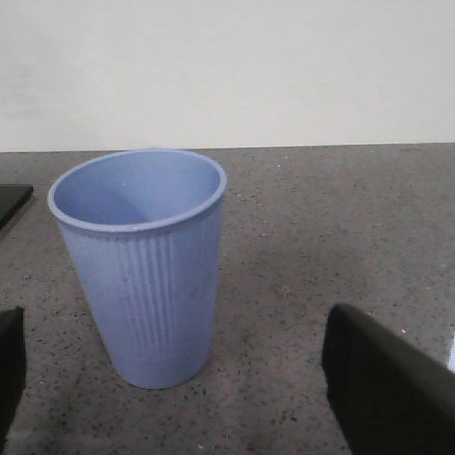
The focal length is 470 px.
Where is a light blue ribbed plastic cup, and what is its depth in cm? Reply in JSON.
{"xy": [138, 212], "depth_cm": 26.6}
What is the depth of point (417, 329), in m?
0.27
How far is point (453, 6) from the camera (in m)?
0.43
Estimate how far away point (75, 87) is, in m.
0.52
